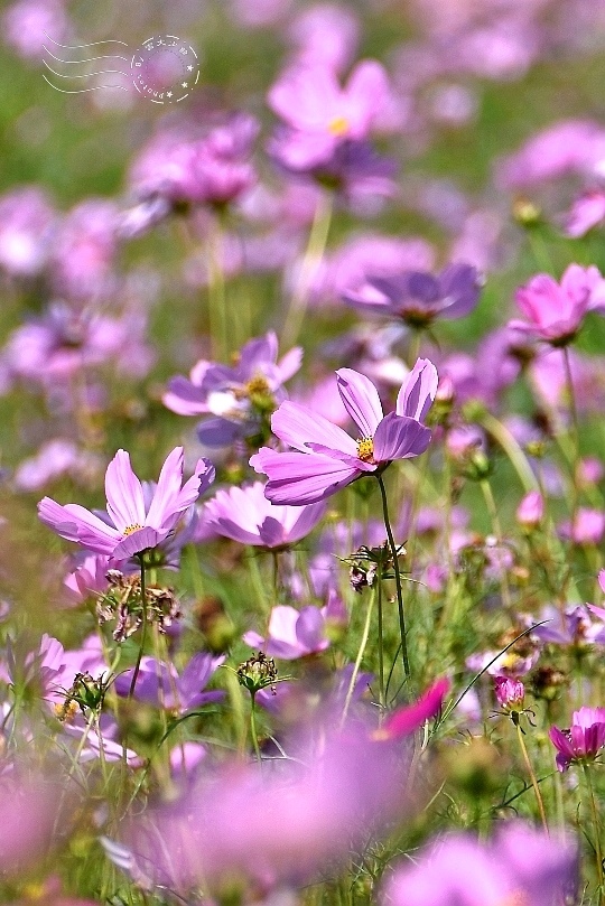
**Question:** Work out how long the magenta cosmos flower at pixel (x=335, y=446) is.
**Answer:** Around 2.7 inches, longest side.

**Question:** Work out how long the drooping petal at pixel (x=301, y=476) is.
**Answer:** Around 1.6 inches, longest side.

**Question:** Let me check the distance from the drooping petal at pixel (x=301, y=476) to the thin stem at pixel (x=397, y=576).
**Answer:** ~2.0 inches

